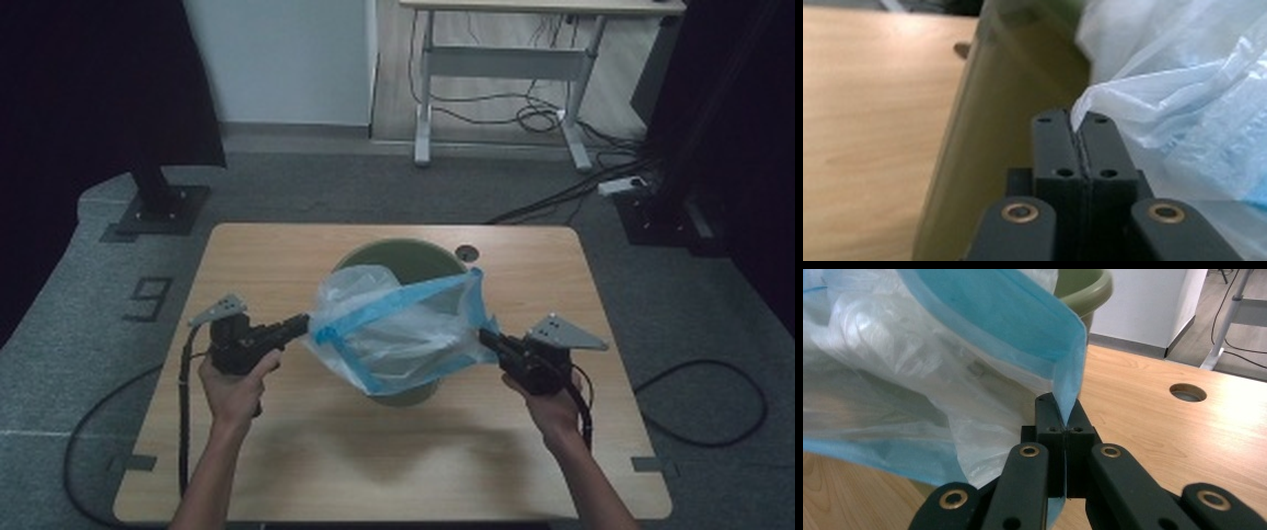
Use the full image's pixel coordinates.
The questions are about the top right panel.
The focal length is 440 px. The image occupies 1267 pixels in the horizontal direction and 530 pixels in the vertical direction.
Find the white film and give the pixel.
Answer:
(1160,107)

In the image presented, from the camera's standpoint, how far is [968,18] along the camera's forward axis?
59.7cm

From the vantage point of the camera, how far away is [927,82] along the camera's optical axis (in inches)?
17.11

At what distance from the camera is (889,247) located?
0.879 feet

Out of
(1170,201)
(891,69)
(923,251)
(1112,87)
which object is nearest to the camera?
(1170,201)

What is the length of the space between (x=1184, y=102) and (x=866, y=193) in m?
0.239

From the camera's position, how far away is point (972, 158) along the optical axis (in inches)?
7.33

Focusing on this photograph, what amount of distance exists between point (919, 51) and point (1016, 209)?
0.426 metres

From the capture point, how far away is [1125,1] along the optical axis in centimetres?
12.4

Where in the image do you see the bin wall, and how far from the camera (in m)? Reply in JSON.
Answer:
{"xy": [1004, 138], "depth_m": 0.166}

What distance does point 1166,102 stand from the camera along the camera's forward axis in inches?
4.59

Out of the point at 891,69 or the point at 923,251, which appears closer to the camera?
the point at 923,251

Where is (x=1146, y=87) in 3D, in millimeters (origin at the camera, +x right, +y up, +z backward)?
(29, 11, -116)

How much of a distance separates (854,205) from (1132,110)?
8.88 inches

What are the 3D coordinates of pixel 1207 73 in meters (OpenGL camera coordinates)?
(0.047, 0.015, -0.121)

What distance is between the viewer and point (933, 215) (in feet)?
0.765

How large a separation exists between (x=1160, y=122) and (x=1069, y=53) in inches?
1.29

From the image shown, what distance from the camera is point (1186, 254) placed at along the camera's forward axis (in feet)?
0.209

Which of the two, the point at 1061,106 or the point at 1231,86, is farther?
the point at 1061,106
